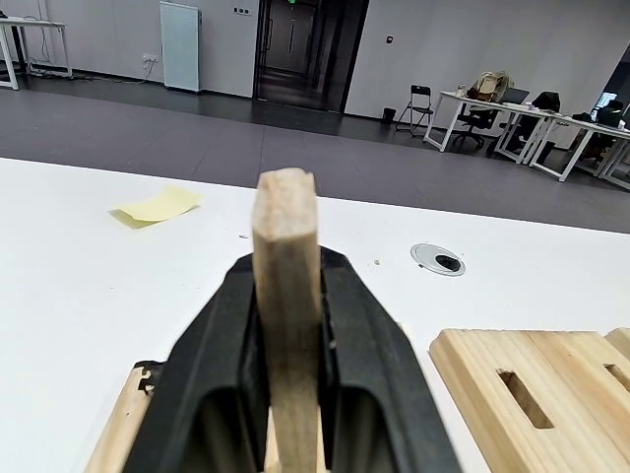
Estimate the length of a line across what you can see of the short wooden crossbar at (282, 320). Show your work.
Real size ≈ 1.3 cm
Opposite edges: (260, 322), (320, 319)
Size in pixels = √((320 − 260)² + (322 − 319)²) = 60 px
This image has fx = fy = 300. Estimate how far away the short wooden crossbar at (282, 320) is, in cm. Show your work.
Depth = focal length × real size ÷ size in pixels = 300 × 1.3 ÷ 60 = 6.5 cm
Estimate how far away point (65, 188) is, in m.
0.342
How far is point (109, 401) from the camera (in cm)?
16.7
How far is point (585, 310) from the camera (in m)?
0.307
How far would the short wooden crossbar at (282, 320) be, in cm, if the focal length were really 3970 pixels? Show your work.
Depth = focal length × real size ÷ size in pixels = 3970 × 1.3 ÷ 60 = 86.0 cm
